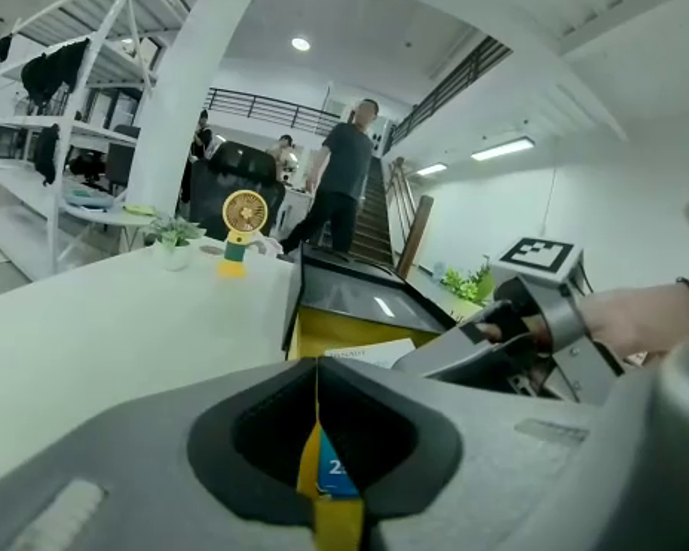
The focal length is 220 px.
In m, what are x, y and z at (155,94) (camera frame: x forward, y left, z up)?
(0.728, 1.024, 0.976)

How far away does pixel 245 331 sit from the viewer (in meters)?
0.244

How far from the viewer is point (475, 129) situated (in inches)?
112.15

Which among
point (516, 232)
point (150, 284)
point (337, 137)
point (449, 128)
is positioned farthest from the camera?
point (449, 128)

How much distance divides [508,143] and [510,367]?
3.382 metres

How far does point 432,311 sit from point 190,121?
151.4 cm

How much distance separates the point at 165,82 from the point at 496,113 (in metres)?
3.545

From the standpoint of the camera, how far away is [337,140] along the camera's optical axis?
152.9 cm

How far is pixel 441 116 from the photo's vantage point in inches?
119.20

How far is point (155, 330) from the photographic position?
17.8 centimetres

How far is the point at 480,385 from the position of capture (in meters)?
0.138

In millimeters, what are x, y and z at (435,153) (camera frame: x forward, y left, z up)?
(4312, -2043, 2581)

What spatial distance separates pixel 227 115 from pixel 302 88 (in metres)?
2.443

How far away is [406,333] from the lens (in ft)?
0.907

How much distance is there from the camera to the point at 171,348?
6.73 inches

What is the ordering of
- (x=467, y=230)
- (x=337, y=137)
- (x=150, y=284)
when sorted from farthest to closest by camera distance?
(x=467, y=230), (x=337, y=137), (x=150, y=284)

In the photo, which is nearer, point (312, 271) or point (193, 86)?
point (312, 271)

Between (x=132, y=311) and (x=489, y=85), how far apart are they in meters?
3.393

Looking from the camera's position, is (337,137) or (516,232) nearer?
(337,137)

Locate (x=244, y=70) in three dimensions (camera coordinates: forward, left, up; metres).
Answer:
(4.750, 2.948, 6.245)

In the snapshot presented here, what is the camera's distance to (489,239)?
322.9 cm

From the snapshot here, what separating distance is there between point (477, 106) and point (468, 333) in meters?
3.565

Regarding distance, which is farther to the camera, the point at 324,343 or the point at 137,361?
the point at 324,343
